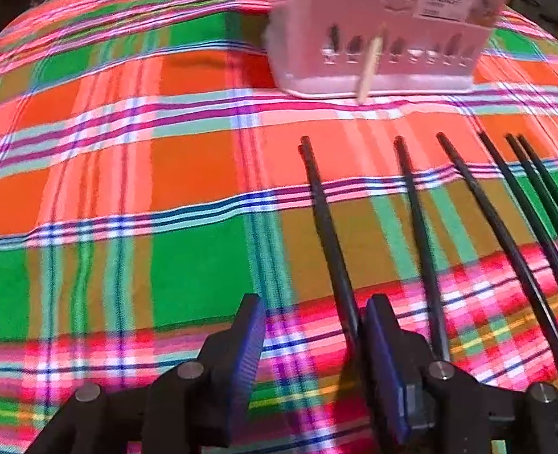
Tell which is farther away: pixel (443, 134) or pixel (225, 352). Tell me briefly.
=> Pixel (443, 134).
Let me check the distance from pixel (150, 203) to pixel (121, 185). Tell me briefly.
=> Just about 2.0 cm.
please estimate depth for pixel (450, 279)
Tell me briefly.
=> Approximately 13.4 cm.
